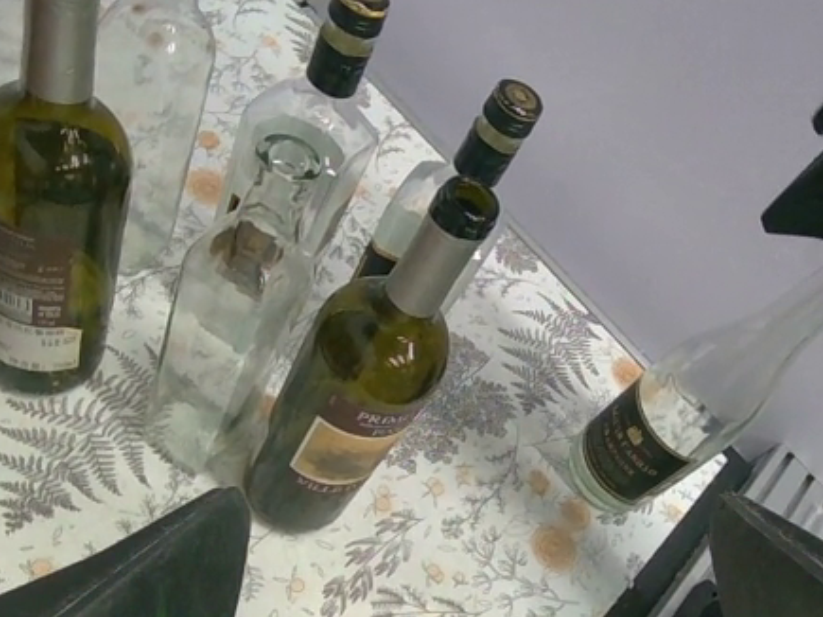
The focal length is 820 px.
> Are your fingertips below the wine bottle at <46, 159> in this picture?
yes
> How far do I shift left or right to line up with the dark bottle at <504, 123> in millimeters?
right by 7 mm
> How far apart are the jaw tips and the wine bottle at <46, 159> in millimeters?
332 mm
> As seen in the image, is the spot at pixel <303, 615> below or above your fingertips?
below
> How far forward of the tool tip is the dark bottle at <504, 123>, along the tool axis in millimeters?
309 mm
